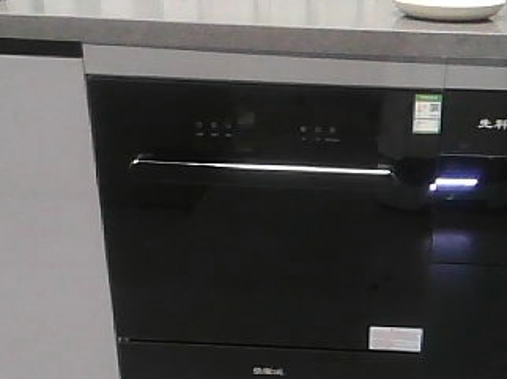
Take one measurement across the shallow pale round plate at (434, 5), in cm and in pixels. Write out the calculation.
Physical size ≈ 17.6 cm
Endpoints: (395, 5), (503, 5)
Size in the image = 503 - 395 = 108 px
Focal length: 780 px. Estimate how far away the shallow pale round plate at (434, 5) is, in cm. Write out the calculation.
Distance = focal length * physical size / size in the image = 780 * 17.6 / 108 = 127.1 cm
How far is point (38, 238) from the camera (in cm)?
139.1
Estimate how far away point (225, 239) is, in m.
1.380
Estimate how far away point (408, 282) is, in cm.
141.0
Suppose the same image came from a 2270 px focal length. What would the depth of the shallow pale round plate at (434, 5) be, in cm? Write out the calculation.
Distance = focal length * physical size / size in the image = 2270 * 17.6 / 108 = 369.9 cm
